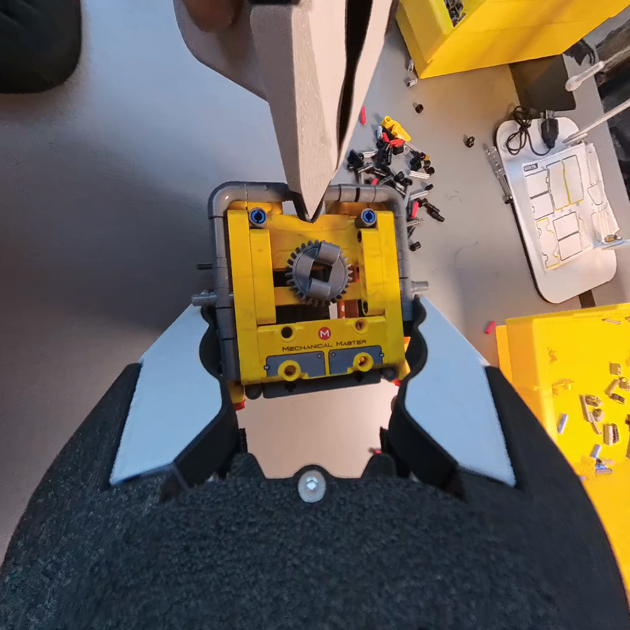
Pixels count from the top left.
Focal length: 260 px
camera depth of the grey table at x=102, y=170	18.5 cm.
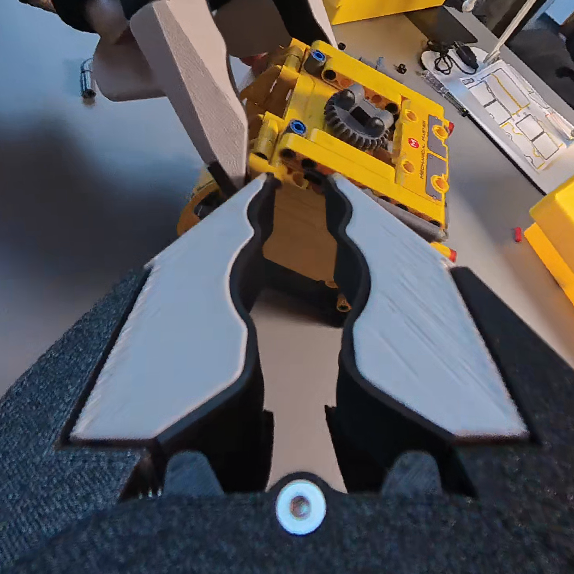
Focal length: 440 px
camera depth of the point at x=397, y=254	9.7 cm.
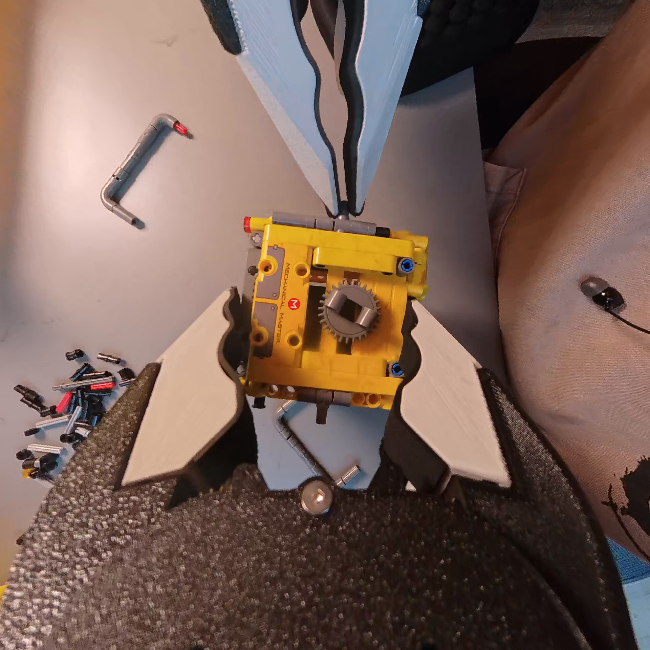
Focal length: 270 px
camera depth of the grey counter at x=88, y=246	21.4 cm.
